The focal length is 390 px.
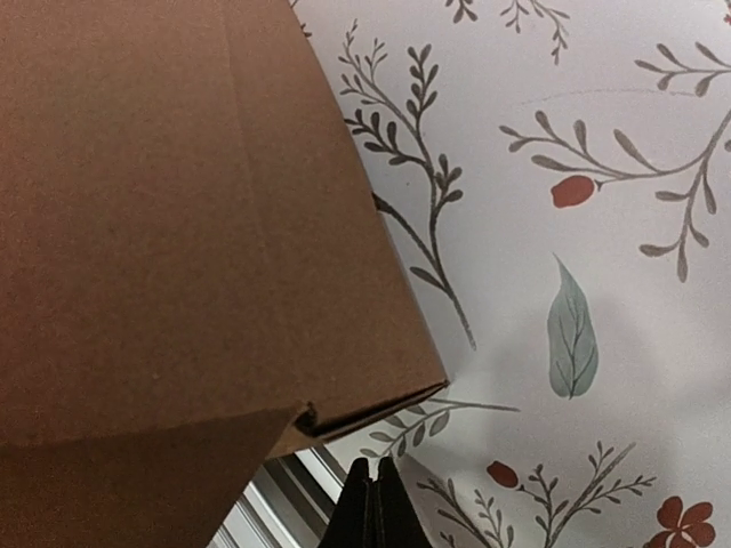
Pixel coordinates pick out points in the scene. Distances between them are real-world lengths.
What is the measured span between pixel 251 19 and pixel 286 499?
0.164 m

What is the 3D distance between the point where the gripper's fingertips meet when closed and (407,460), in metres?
0.011

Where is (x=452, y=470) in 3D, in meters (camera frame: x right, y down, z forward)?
(0.022, 0.052, 0.091)

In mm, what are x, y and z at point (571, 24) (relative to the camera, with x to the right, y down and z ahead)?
(55, -67, 80)

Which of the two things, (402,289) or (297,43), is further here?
(297,43)

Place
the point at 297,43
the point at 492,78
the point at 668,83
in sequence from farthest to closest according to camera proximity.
the point at 297,43
the point at 492,78
the point at 668,83

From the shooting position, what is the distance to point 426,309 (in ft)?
0.327

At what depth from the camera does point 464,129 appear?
3.84 inches

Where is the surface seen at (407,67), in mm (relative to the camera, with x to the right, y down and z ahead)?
(12, -63, 109)

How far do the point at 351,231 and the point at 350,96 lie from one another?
2.30 inches

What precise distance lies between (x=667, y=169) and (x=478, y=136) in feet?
0.161

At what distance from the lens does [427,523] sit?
0.220 feet

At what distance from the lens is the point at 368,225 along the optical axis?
0.099 metres

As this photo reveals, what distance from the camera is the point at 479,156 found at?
9.5cm

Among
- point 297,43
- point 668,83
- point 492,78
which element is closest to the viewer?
point 668,83

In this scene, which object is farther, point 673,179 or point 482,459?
point 482,459

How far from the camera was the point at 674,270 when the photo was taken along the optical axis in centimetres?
6.6

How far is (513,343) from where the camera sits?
0.086 meters

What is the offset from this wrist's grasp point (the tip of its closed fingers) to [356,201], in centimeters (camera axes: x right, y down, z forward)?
(-0.4, -7.1, 0.7)

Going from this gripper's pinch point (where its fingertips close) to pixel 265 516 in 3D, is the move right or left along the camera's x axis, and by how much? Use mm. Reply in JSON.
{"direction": "left", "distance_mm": 41}

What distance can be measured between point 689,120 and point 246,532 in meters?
0.205

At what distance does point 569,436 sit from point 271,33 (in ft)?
0.470

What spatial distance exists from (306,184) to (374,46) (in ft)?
0.229

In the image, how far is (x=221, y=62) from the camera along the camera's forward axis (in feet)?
0.244

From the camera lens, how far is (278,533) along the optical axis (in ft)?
0.407

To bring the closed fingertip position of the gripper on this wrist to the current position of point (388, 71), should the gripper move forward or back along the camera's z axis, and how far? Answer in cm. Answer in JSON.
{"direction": "forward", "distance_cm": 2.0}
